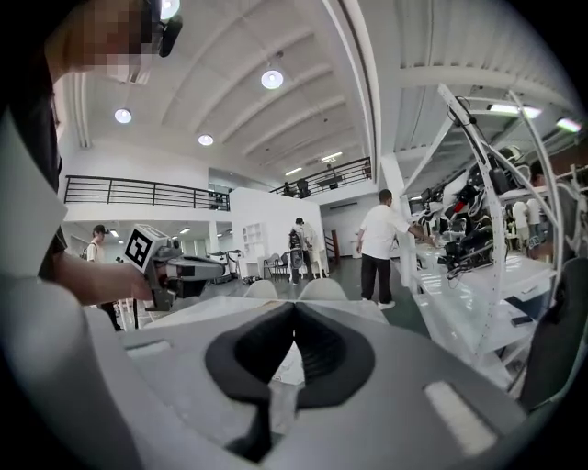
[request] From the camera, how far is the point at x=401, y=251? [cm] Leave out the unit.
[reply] 207.9
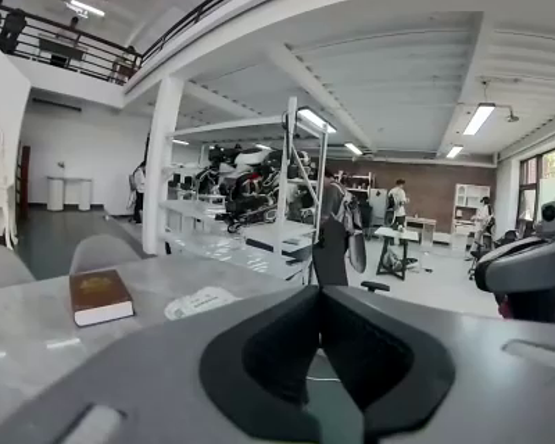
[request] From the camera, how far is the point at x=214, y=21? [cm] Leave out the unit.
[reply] 154.2
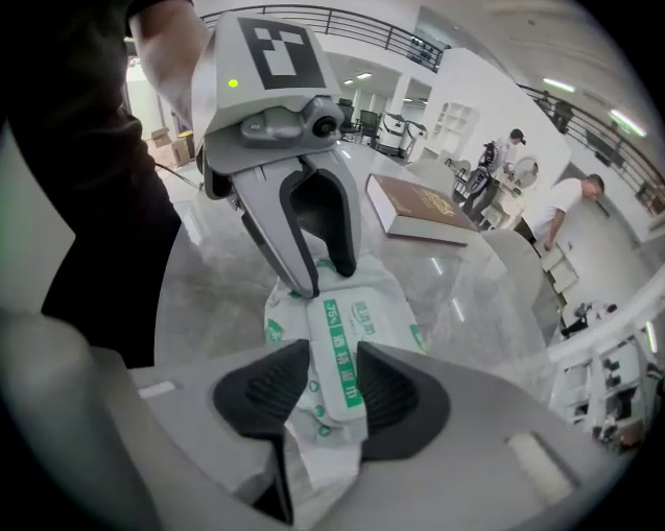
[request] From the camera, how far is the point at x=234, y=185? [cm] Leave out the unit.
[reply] 7.9
